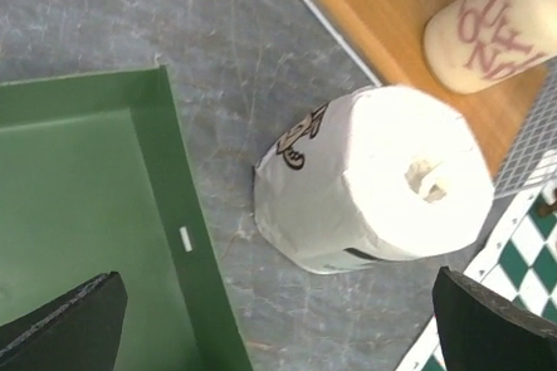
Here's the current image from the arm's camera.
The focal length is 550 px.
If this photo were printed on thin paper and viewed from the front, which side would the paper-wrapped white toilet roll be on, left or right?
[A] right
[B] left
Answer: [A] right
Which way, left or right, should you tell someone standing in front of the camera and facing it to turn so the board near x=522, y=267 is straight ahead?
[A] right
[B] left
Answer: [B] left
